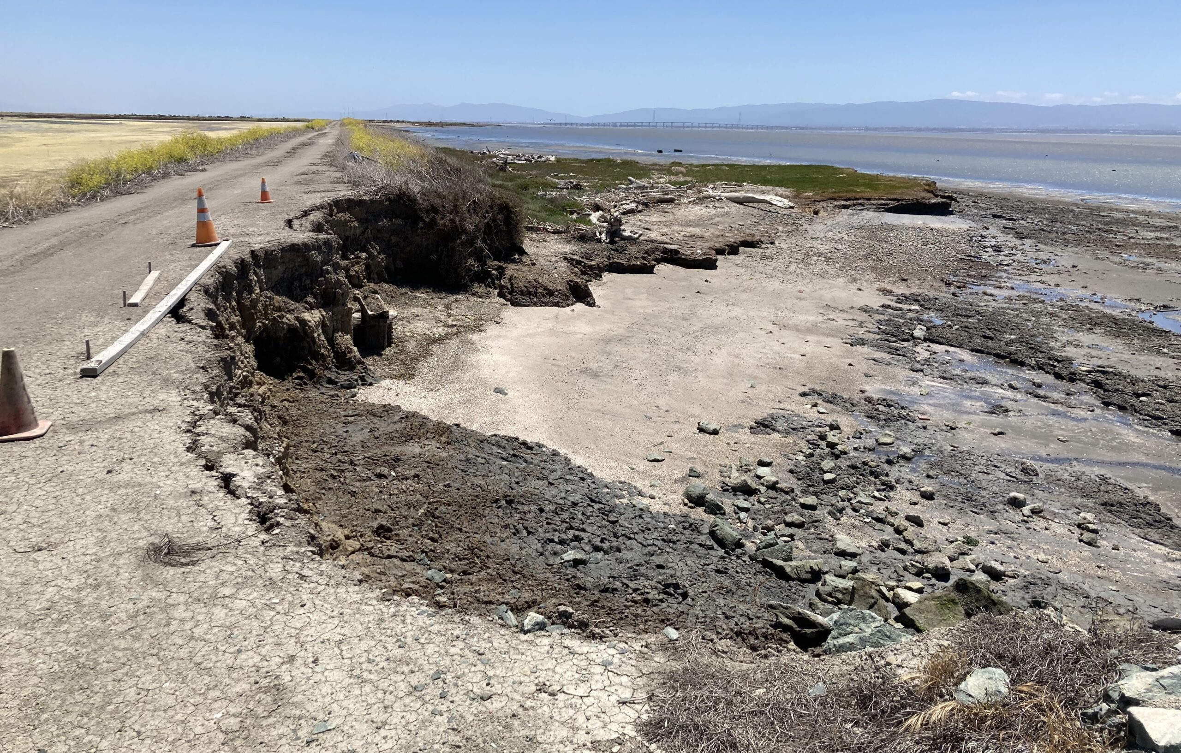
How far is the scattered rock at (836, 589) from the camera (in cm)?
662.1
